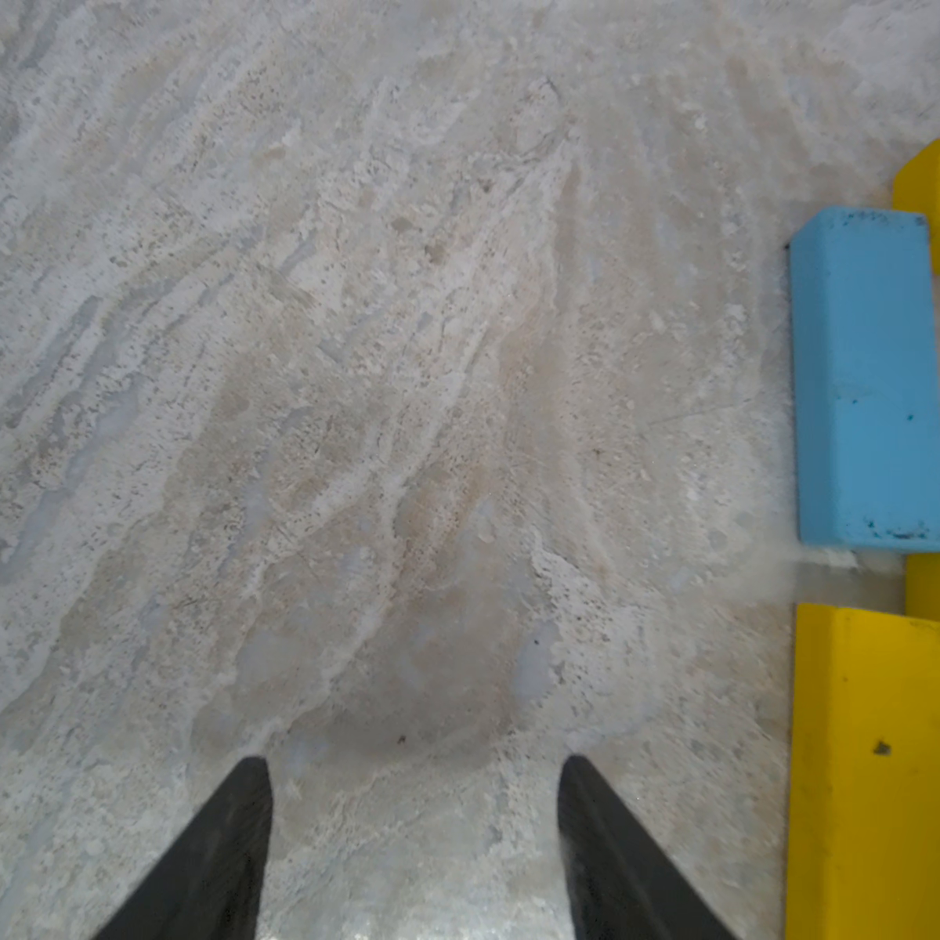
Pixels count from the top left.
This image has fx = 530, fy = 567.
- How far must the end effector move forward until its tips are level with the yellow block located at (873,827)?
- 1.2 centimetres
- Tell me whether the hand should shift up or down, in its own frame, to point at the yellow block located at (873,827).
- down
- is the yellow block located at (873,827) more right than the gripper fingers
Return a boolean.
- true
